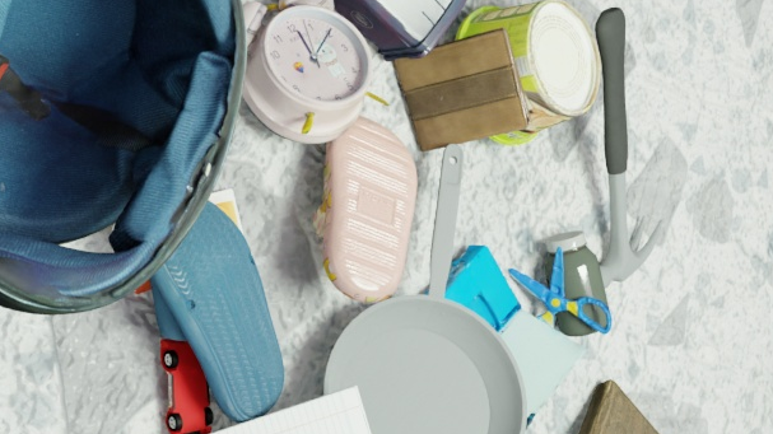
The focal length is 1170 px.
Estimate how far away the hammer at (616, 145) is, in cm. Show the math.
Edge pixels: (620, 9), (625, 280)
Physical size parallel to the image plane ~ 29.7 cm
Apparent size = sqrt((625 - 620)**2 + (280 - 9)**2) = 271 px
Distance from the camera = focal length * physical size / apparent size = 1170 * 29.7 / 271 = 128.2 cm
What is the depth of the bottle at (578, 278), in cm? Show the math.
Edge pixels: (569, 232), (586, 335)
Physical size parallel to the image plane ~ 11.5 cm
Apparent size = sqrt((586 - 569)**2 + (335 - 232)**2) = 104 px
Distance from the camera = focal length * physical size / apparent size = 1170 * 11.5 / 104 = 129.4 cm
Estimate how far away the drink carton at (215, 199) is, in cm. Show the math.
Edge pixels: (134, 291), (241, 217)
Physical size parallel to the image plane ~ 11.2 cm
Apparent size = sqrt((241 - 134)**2 + (291 - 217)**2) = 130 px
Distance from the camera = focal length * physical size / apparent size = 1170 * 11.2 / 130 = 100.8 cm
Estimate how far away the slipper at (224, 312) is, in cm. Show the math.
Edge pixels: (200, 213), (266, 413)
Physical size parallel to the image plane ~ 17.8 cm
Apparent size = sqrt((266 - 200)**2 + (413 - 213)**2) = 211 px
Distance from the camera = focal length * physical size / apparent size = 1170 * 17.8 / 211 = 98.7 cm
